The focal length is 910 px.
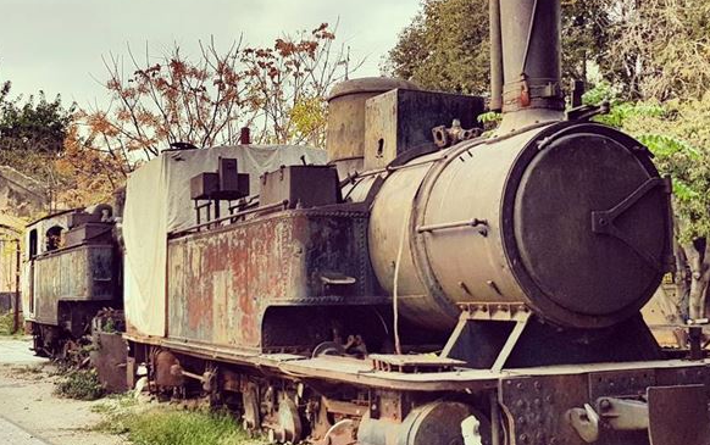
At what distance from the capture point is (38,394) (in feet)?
42.9

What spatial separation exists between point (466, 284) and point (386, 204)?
3.91 feet

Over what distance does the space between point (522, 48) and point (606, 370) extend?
84.0 inches

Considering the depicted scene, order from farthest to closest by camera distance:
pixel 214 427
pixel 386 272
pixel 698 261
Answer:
pixel 698 261, pixel 214 427, pixel 386 272

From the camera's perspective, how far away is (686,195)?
531 inches

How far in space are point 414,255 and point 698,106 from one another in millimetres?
13160

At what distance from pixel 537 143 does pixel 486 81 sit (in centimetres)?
1885

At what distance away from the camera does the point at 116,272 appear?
1470 centimetres

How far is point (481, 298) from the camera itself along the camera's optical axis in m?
5.49

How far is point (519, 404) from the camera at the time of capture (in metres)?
4.82

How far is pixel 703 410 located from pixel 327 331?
2.99 metres

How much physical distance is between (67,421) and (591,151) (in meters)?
7.29

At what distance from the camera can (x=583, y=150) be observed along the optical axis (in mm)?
5350

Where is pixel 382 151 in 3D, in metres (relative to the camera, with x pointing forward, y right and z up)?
(7.14, 0.21, 0.56)

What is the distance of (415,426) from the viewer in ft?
16.2

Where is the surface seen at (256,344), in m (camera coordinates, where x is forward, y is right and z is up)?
(6.96, -0.75, -0.94)

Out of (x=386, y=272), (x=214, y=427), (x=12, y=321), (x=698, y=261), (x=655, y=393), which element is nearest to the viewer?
(x=655, y=393)

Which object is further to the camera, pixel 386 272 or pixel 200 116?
pixel 200 116

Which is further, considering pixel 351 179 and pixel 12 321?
pixel 12 321

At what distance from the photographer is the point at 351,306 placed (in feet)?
22.9

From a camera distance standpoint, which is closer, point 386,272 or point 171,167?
point 386,272

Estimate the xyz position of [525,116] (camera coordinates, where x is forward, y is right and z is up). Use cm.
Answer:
(577, 107, 67)

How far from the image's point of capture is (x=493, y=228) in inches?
204
